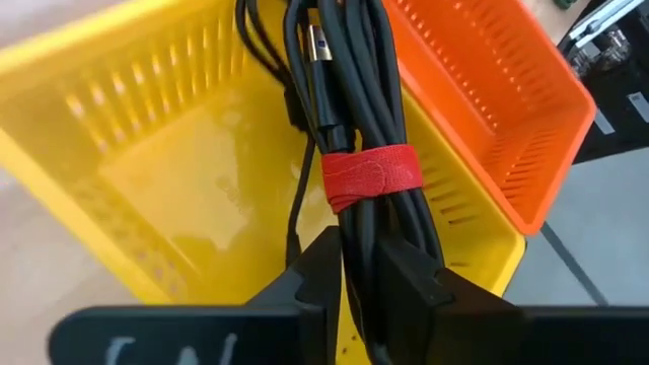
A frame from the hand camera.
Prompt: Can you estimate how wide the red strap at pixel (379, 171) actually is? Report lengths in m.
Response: Around 0.013 m

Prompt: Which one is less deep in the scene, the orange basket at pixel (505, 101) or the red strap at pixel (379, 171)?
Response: The red strap

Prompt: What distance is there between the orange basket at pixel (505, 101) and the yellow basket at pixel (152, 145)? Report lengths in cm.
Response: Around 21.1 cm

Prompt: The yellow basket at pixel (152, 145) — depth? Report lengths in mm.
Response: Around 144 mm

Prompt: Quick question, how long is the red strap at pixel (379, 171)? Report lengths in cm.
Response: Around 2.8 cm

